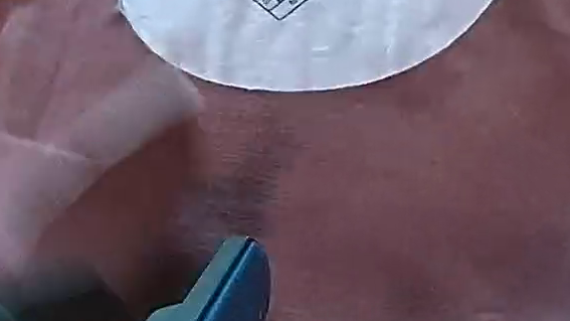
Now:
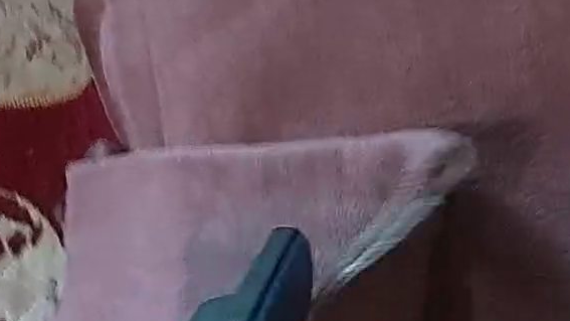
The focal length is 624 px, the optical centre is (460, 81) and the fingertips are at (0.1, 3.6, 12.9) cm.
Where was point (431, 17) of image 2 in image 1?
[318, 170]
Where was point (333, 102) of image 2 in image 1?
[217, 190]
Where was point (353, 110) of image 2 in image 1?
[231, 202]
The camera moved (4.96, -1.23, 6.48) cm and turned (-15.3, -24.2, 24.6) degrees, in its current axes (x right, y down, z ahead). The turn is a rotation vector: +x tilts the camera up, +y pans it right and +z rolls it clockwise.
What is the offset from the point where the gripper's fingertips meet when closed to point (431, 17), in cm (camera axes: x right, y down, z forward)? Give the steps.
Match in image 1: (318, 170)
Lens distortion: small
Without the rotation = (318, 170) rotated by (15.3, 24.2, -24.6) degrees = (593, -1)
Parallax in x = 593 - 431 = 162 px
Pixels from centre = 593 - 460 = 133 px
Depth = (focal length × move right - pixels from centre × move ahead) / parallax = (624 × 4.96 - 133 × 6.48) / 162 = (3095.04 - 861.84) / 162 = 2233.2 / 162 = 13.8 cm
Right of the camera = (x - centre x) × depth / focal length = (431 - 460) × 13.8 / 624 = -0.6 cm
Down from the camera = (y - centre y) × depth / focal length = (17 - 81) × 13.8 / 624 = -1.4 cm
Offset = (right, down, depth) - fingertips = (-0.6, -1.4, 13.8) - (0.1, 3.6, 12.9) = (-0.7, -5.0, 0.9) cm
Would closing now pinch that exact spot? no
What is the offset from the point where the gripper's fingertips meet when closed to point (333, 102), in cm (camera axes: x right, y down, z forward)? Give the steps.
Match in image 1: (217, 190)
Lens distortion: large, but it has little effect on this depth
Without the rotation = (217, 190) rotated by (15.3, 24.2, -24.6) degrees = (515, 53)
Parallax in x = 515 - 333 = 182 px
Pixels from centre = 515 - 460 = 55 px
Depth = (focal length × move right - pixels from centre × move ahead) / parallax = (624 × 4.96 - 55 × 6.48) / 182 = (3095.04 - 356.4) / 182 = 2738.64 / 182 = 15.0 cm
Right of the camera = (x - centre x) × depth / focal length = (333 - 460) × 15.0 / 624 = -3.1 cm
Down from the camera = (y - centre y) × depth / focal length = (102 - 81) × 15.0 / 624 = 0.5 cm
Offset = (right, down, depth) - fingertips = (-3.1, 0.5, 15.0) - (0.1, 3.6, 12.9) = (-3.2, -3.1, 2.1) cm
Would closing now pinch that exact spot? no
